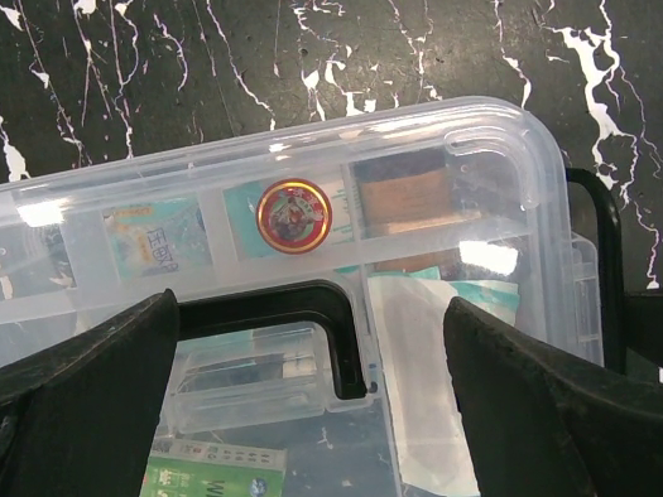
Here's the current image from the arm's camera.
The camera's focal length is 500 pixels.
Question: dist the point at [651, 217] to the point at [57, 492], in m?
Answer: 0.305 m

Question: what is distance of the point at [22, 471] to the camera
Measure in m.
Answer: 0.071 m

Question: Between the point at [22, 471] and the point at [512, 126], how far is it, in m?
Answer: 0.136 m

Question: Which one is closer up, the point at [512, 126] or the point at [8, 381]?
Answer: the point at [8, 381]

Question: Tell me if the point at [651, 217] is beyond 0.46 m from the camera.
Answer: no

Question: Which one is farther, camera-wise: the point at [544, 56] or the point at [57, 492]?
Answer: the point at [544, 56]

